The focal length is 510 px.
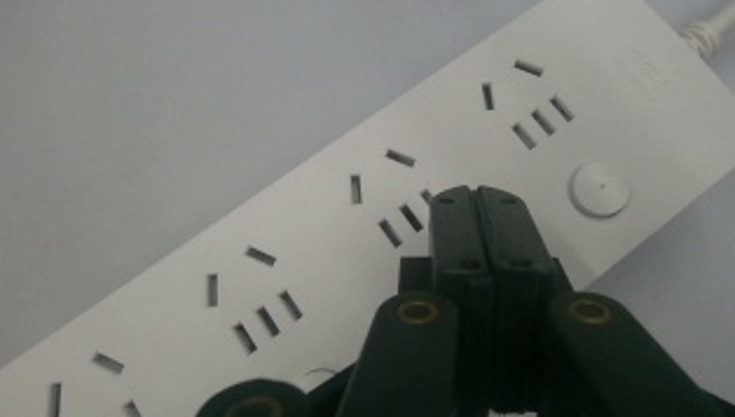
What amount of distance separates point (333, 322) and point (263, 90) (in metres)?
0.09

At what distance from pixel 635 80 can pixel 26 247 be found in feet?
0.61

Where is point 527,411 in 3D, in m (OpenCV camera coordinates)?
(0.024, 0.031, 0.076)

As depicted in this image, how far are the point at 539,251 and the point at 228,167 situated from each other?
118mm

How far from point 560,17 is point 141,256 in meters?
0.14

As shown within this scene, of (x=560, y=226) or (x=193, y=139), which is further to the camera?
(x=193, y=139)

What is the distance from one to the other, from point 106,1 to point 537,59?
153 millimetres

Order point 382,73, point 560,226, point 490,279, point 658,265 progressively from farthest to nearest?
point 382,73 → point 658,265 → point 560,226 → point 490,279

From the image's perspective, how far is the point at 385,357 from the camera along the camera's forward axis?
0.206 feet

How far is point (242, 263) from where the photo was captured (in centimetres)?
12.9

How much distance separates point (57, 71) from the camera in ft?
0.60

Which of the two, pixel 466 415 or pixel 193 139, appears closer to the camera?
pixel 466 415

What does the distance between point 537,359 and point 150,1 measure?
0.18 metres

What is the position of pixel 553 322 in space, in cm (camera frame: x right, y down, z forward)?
(2.5, 1.5, 6.7)

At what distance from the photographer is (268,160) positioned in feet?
0.55

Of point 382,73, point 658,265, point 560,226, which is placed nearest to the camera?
point 560,226

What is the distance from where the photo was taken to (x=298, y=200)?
0.431ft

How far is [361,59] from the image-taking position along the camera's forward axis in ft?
0.57

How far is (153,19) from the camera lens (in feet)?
0.60

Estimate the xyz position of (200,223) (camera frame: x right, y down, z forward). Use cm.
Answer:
(-5.2, 0.5, 16.6)

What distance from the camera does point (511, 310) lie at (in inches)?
2.89

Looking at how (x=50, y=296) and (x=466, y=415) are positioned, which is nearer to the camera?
(x=466, y=415)

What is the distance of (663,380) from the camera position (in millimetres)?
55
